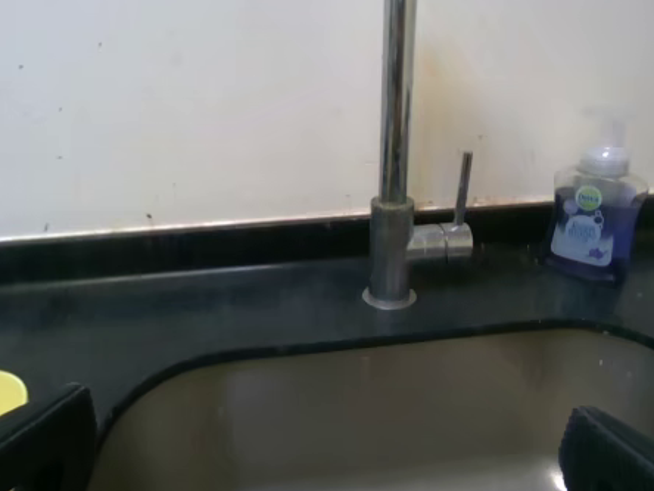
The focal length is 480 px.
<question>In this picture, how far from the camera is the faucet at pixel 396,145?
[a] 13.4 inches
[b] 39.0 inches
[c] 66.5 inches
[d] 22.9 inches</question>
<answer>a</answer>
<question>Any idea how far the faucet at pixel 396,145 is from the soap bottle at pixel 595,211?
[a] 15.0 inches
[b] 32.9 inches
[c] 72.3 inches
[d] 6.8 inches</question>
<answer>d</answer>
<question>Distance of the soap bottle at pixel 595,211 from the lens?
[a] 23.3 inches
[b] 14.9 inches</question>
<answer>b</answer>
<question>By how much does the camera's distance to the spot at pixel 494,131 exceed its distance to the spot at pixel 271,490?
[a] 6.8 inches
[b] 4.8 inches
[c] 9.5 inches
[d] 13.3 inches</question>
<answer>a</answer>
<question>What depth would a depth sensor at the camera report for the spot at pixel 642,403?
[a] 18.3 inches
[b] 7.5 inches
[c] 11.7 inches
[d] 4.8 inches</question>
<answer>c</answer>
<question>Can you estimate how far the spot at pixel 287,292 is from the spot at pixel 271,490?
[a] 12.7 inches
[b] 6.2 inches</question>
<answer>b</answer>
<question>Compare the depth of the spot at pixel 488,310 and the spot at pixel 131,129; which is closer to the camera?
[a] the spot at pixel 131,129
[b] the spot at pixel 488,310</question>
<answer>b</answer>
